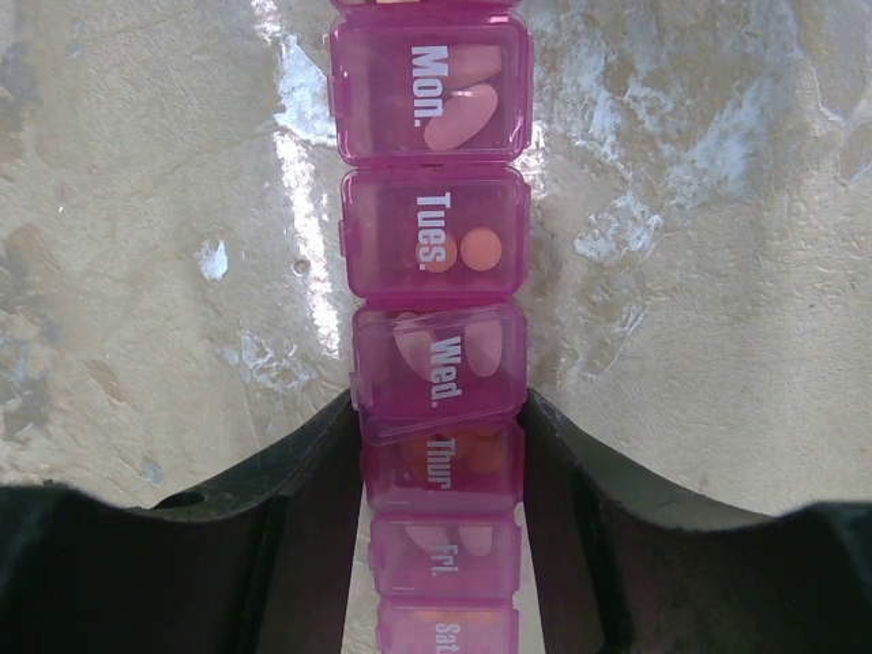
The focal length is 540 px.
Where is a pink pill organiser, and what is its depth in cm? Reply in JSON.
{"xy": [428, 235], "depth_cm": 11.3}
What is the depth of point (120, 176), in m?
0.13
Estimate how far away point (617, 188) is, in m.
0.13
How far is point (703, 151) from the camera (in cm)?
13.0
